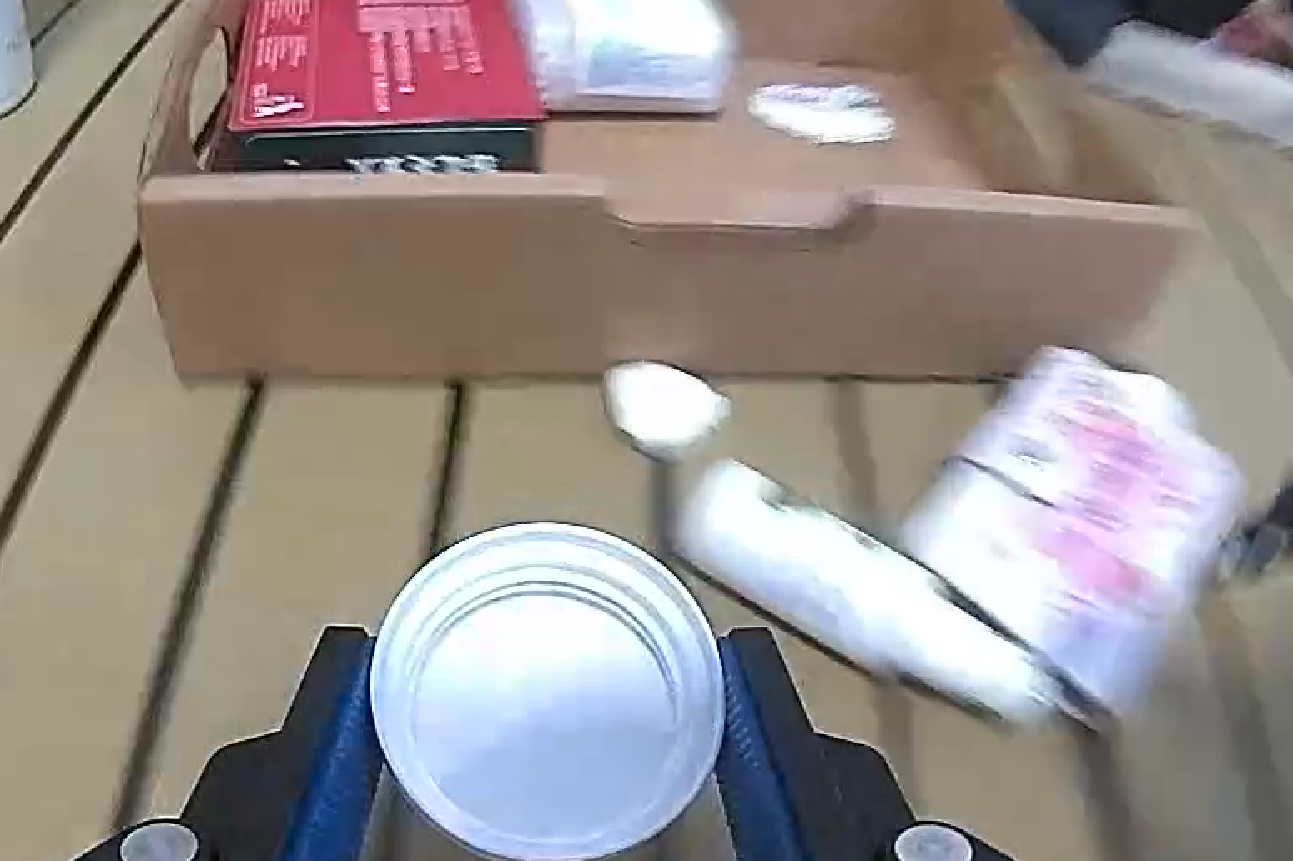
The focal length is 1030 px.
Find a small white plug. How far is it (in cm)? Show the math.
Position in the image: (664, 401)
Edge pixels: (606, 372), (706, 439)
Apparent span = √((706 - 606)² + (439 - 372)²) = 120 px
Actual span ≈ 3.4 cm
Distance = focal length × actual span / apparent span = 1030 × 3.4 / 120 = 29.2 cm
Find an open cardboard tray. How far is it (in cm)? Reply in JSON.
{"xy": [653, 301], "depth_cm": 28.1}
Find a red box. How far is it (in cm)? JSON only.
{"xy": [386, 75], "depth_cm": 34.2}
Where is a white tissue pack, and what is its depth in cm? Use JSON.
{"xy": [628, 34], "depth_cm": 37.0}
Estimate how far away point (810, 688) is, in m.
0.24
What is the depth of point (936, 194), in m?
0.27
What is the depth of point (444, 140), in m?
0.33
